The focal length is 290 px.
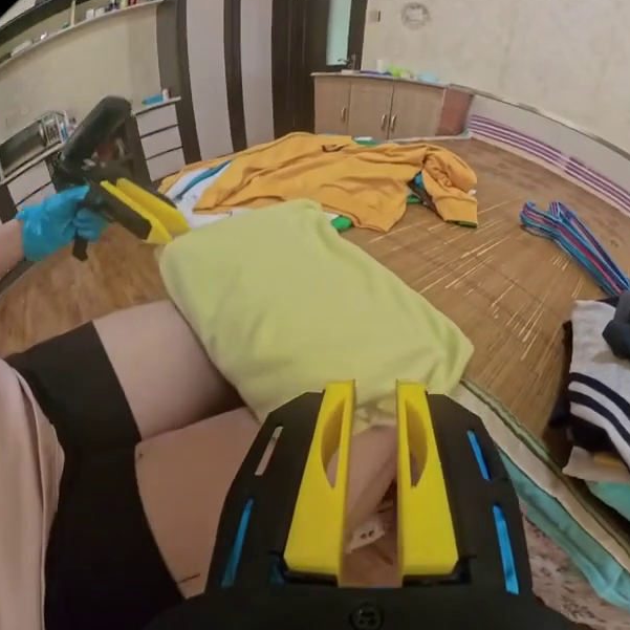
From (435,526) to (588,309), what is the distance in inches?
17.81

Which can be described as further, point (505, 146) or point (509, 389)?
point (505, 146)

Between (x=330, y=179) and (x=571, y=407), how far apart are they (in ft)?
1.950

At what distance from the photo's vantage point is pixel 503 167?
118.0cm

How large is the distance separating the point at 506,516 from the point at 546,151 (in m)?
2.180

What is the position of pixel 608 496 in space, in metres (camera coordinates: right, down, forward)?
(0.283, 0.158, 0.150)

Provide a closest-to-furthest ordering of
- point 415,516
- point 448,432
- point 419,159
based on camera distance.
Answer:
point 415,516 → point 448,432 → point 419,159

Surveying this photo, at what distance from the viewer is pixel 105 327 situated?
298mm

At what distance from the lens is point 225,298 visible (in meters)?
0.285

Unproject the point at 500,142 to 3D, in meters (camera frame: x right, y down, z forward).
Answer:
(1.131, -1.222, 1.562)

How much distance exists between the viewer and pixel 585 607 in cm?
15.9

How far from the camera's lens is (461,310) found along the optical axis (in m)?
0.390

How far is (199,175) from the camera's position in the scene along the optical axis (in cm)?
75.8

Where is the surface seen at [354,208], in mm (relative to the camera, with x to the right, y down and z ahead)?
(73, -215, 577)

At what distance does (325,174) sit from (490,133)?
1.718 meters

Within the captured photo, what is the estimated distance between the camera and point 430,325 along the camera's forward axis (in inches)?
11.93

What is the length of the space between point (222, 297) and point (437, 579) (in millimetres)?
281

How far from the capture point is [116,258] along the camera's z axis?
170.9 centimetres

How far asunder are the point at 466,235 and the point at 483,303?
23.6cm

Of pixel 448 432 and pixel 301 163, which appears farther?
pixel 301 163

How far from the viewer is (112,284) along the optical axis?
58.72 inches

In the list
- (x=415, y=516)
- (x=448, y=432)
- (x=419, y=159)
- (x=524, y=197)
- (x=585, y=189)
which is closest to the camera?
(x=415, y=516)
